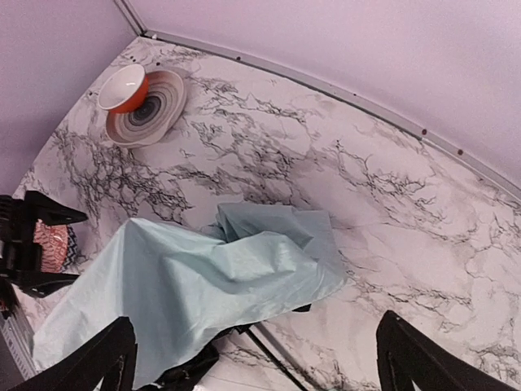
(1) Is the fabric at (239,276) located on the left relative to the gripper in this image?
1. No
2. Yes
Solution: 2.
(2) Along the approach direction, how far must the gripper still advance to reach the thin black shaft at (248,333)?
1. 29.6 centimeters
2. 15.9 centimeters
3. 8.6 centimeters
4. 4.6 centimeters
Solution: 2.
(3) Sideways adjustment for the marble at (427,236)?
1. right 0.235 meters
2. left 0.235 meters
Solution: 1.
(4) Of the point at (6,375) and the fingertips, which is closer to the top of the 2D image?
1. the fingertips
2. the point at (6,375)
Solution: 1.
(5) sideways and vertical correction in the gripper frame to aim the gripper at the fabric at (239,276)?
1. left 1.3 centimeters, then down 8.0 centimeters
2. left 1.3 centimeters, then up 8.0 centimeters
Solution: 1.
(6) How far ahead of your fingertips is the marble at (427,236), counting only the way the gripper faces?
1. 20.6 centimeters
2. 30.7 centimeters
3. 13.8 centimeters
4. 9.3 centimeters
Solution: 1.
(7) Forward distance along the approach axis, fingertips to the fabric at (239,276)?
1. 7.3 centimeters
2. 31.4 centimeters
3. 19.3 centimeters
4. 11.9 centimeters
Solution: 4.
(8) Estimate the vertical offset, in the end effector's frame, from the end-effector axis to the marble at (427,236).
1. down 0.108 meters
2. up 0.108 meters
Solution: 1.
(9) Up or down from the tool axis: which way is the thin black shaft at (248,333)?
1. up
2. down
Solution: 2.
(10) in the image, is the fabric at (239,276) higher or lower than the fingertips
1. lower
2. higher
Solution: 2.
